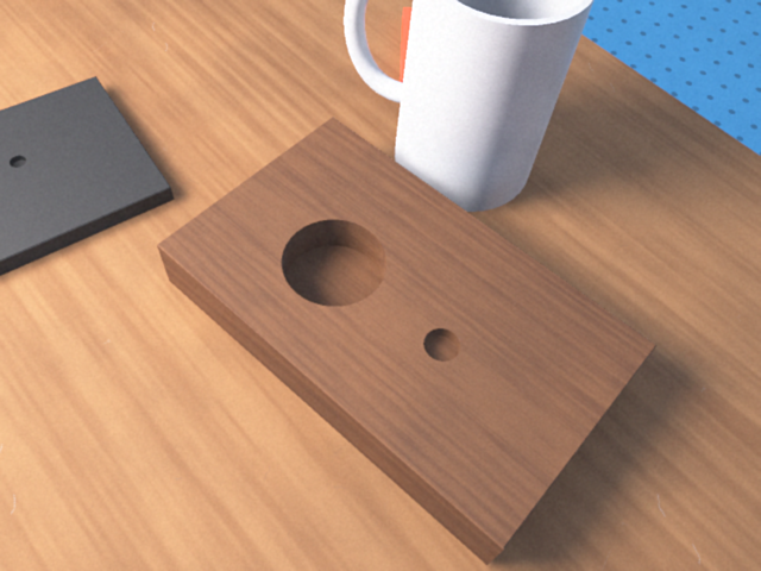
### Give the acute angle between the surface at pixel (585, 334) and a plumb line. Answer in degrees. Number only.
90

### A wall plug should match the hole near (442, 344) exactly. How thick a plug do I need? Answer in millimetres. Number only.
15

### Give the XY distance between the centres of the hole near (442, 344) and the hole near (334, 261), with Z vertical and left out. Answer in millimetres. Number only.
58

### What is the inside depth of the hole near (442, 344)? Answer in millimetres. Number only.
6

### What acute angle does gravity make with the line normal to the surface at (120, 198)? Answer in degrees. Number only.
0

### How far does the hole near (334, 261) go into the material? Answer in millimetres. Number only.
20

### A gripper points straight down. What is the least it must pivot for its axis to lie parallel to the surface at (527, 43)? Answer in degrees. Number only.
0

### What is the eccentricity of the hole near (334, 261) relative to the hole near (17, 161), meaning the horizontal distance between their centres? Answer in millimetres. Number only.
167

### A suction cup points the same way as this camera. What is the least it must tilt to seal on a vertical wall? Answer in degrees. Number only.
57

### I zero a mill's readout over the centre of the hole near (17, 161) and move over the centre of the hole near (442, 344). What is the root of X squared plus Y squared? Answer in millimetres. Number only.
223

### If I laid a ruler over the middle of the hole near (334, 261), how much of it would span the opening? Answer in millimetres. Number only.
44

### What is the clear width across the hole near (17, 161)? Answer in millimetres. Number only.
8

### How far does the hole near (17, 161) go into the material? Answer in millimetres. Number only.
3

